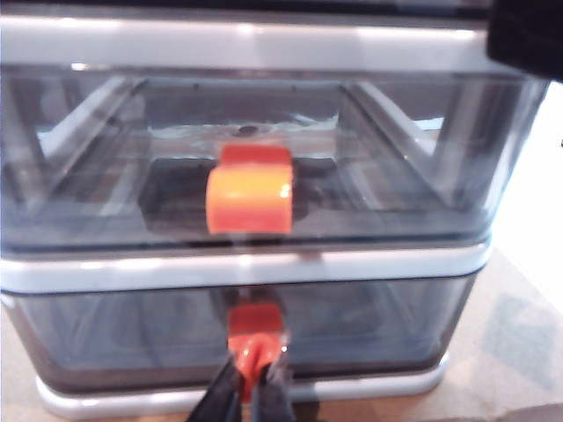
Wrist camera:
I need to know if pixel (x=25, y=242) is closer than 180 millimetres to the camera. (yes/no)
yes

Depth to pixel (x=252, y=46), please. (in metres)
0.071 metres

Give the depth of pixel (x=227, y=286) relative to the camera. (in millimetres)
98 millimetres

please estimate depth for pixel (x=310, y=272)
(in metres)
0.101 metres

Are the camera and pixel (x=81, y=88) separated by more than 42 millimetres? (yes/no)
yes

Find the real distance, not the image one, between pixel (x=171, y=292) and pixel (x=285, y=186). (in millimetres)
44 millimetres

